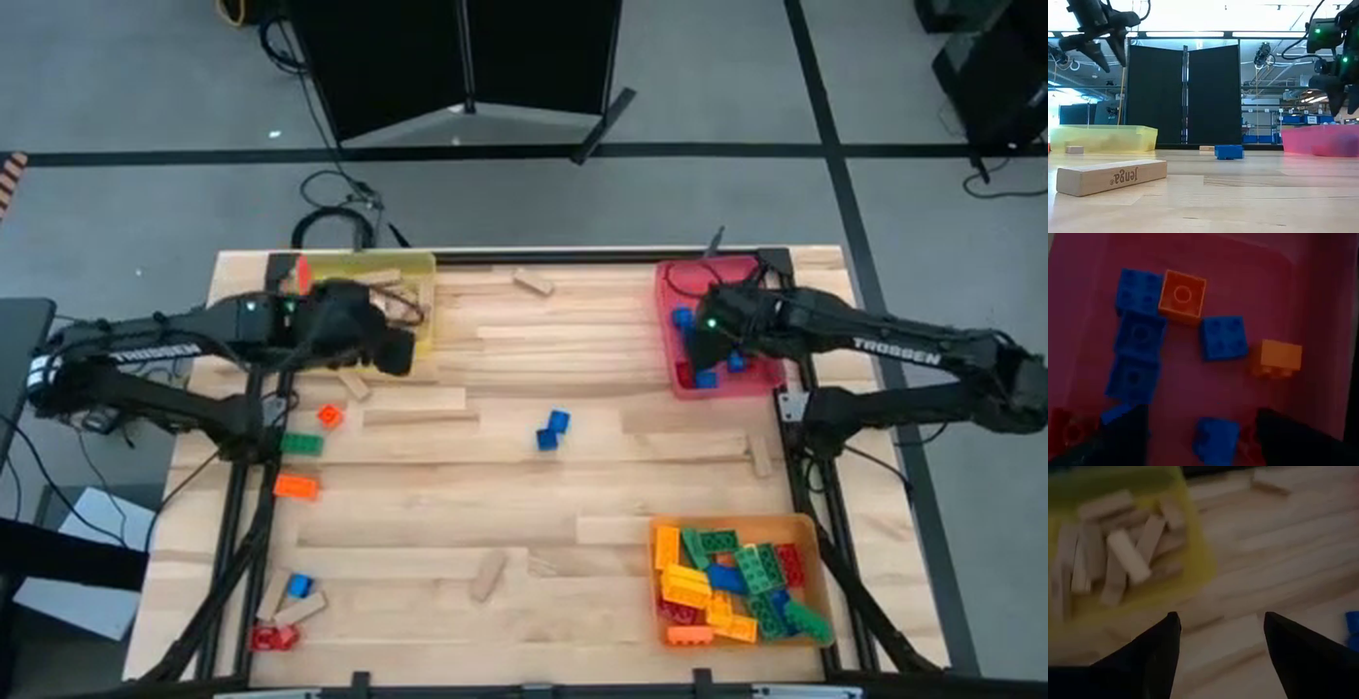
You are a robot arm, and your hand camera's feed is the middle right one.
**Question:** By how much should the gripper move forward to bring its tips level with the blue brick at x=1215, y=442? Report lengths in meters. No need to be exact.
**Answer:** 0.05

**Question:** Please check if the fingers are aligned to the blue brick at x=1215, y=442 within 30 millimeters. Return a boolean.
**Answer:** false

